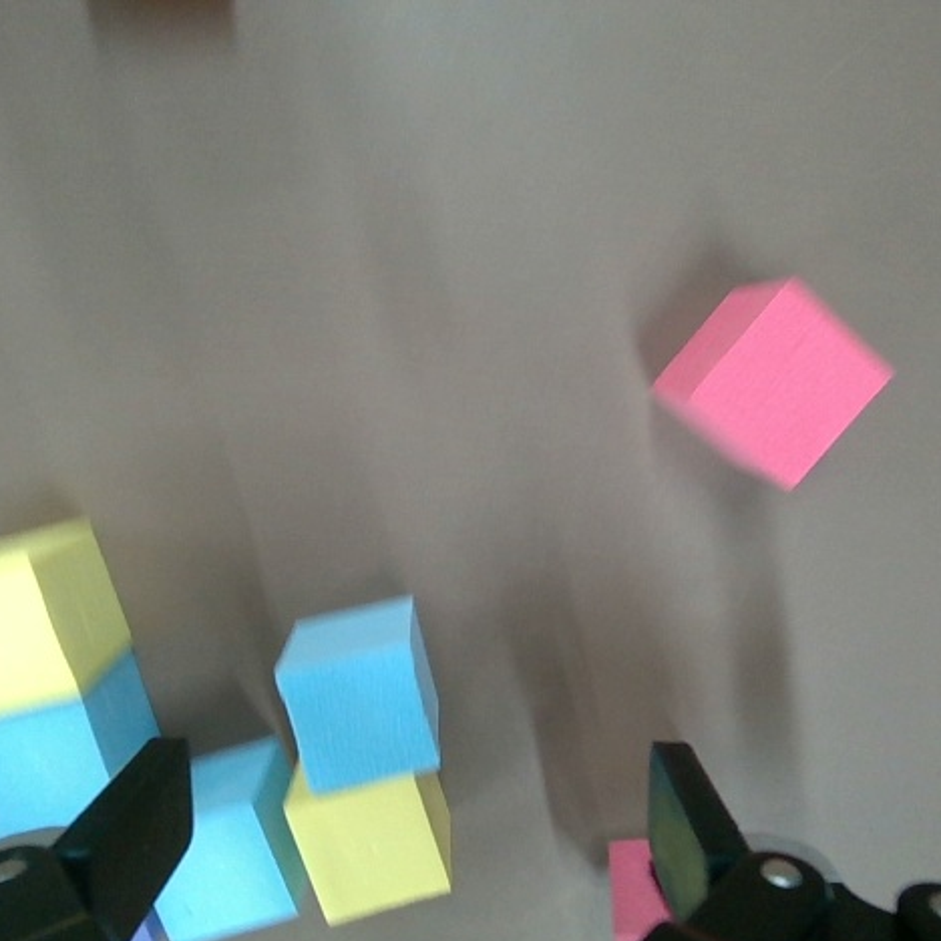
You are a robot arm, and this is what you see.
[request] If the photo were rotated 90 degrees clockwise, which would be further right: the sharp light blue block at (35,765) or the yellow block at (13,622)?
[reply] The yellow block.
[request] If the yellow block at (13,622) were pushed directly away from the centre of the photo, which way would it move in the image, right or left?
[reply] Left.
